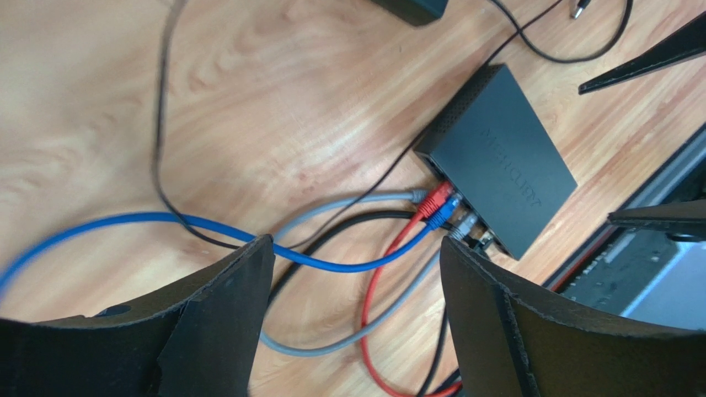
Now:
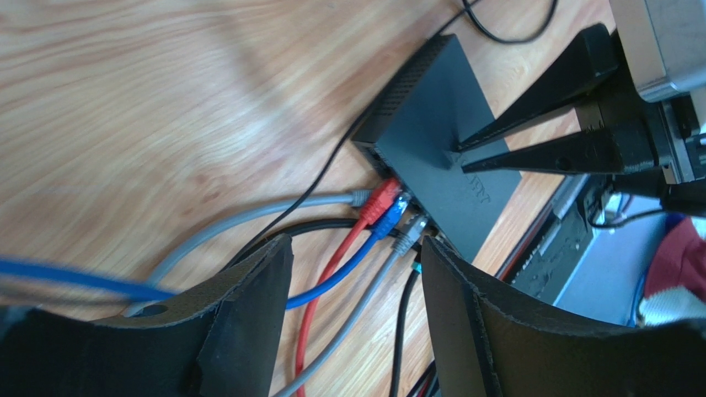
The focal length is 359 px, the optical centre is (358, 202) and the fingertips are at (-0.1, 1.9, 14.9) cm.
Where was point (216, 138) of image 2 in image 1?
[313, 149]
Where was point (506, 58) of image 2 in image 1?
[566, 76]
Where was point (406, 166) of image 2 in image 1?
[458, 172]
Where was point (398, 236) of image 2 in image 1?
[451, 229]
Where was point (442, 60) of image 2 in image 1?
[492, 86]
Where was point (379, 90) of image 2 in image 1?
[438, 111]
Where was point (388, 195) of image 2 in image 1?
[441, 195]
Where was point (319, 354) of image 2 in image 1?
[377, 317]
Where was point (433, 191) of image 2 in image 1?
[482, 194]
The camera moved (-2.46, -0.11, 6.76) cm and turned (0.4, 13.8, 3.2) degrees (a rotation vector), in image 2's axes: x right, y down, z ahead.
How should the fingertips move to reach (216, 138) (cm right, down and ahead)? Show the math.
Same point in image 1: (313, 149)
Lens distortion: small
With the camera's turn undone = (313, 149) rotated by (-0.4, -13.8, -3.2) degrees = (218, 154)
Shift in y = 154 - 138 = 16 px
Pixels from centre = 154 - 202 = -48 px
Depth = (focal length * move down - pixels from centre * move ahead) / shift = (359 * (-0.11) - (-48) * 6.76) / 16 = (-39.49 - (-324.48)) / 16 = 284.99 / 16 = 17.8 cm
Right of the camera = (x - centre x) * depth / focal length = (216 - 358) * 17.8 / 359 = -7.0 cm
Down from the camera = (y - centre y) * depth / focal length = (138 - 202) * 17.8 / 359 = -3.2 cm
From the fingertips = (right, down, depth) - fingertips = (-7.0, -3.2, 17.8) - (-0.1, 1.9, 14.9) = (-6.9, -5.1, 2.9) cm
Would the fingertips close on that exact spot? no
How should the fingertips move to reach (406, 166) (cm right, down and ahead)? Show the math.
Same point in image 1: (458, 172)
Lens distortion: small
With the camera's turn undone = (458, 172) rotated by (-0.4, -13.8, -3.2) degrees = (367, 173)
Shift in x = 367 - 406 = -39 px
Pixels from centre = 367 - 358 = 9 px
Depth = (focal length * move right - pixels from centre * move ahead) / shift = (359 * (-2.46) - 9 * 6.76) / (-39) = (-883.14 - 60.84) / (-39) = -943.98 / (-39) = 24.2 cm
Right of the camera = (x - centre x) * depth / focal length = (406 - 358) * 24.2 / 359 = 3.2 cm
Down from the camera = (y - centre y) * depth / focal length = (166 - 202) * 24.2 / 359 = -2.4 cm
From the fingertips = (right, down, depth) - fingertips = (3.2, -2.4, 24.2) - (-0.1, 1.9, 14.9) = (3.3, -4.3, 9.3) cm
Would the fingertips close on that exact spot? no
